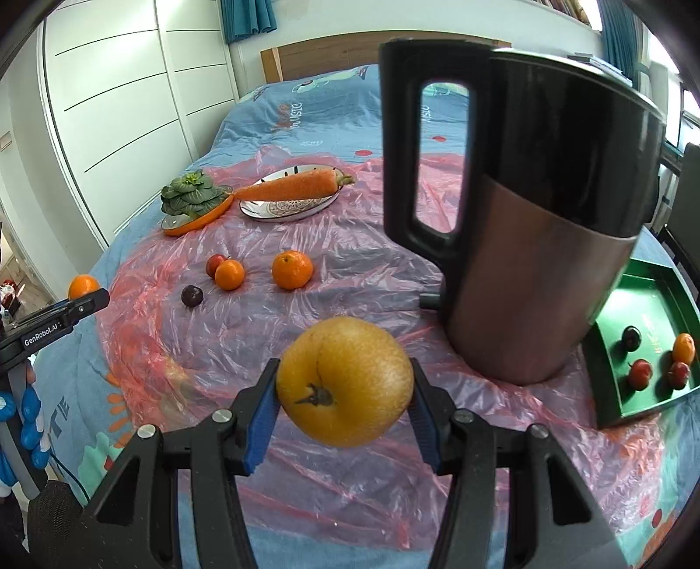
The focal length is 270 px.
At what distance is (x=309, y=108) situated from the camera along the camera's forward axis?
923 millimetres

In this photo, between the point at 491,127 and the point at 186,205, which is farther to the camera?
the point at 186,205

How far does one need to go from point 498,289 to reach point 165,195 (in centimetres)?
55.9

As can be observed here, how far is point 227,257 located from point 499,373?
35.6cm

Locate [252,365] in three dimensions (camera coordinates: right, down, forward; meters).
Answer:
(-0.082, 0.066, 0.233)

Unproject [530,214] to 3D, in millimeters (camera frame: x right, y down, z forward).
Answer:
(97, -41, 110)

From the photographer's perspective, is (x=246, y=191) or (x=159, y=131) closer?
(x=246, y=191)

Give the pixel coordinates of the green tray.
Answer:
[647, 394]

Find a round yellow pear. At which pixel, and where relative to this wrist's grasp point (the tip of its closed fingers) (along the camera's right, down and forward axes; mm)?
(345, 381), offset (0, -9, -47)

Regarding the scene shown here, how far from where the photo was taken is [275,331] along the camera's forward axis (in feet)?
0.842

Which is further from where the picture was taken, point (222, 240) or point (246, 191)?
point (246, 191)

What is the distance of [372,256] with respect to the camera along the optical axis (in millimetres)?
301

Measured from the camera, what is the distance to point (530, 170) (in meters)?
0.098

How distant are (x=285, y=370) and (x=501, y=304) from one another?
0.470 ft

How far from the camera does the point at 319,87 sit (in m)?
0.924

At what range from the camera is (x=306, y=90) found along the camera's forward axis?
94.2 cm

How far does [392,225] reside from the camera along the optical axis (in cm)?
18.7

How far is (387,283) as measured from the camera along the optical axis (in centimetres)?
27.3

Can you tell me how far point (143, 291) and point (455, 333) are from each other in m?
0.410
